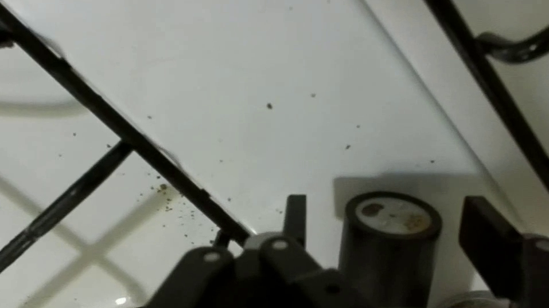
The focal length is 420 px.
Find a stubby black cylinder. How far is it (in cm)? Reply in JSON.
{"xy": [390, 221], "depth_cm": 16.7}
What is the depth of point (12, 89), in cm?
18.4
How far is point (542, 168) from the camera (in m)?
0.16
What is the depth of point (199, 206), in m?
0.19
